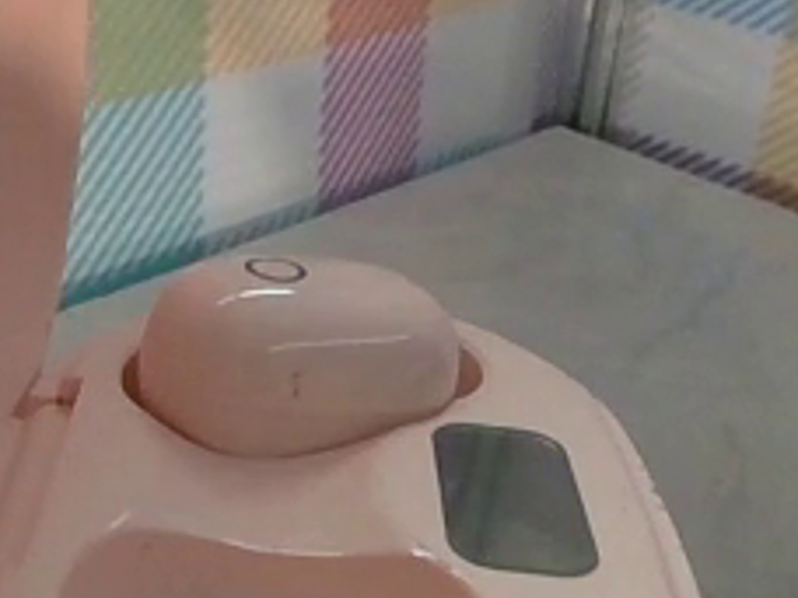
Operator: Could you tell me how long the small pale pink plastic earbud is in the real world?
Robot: Roughly 0.021 meters.
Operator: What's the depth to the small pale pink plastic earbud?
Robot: It's roughly 0.083 meters from the lens.
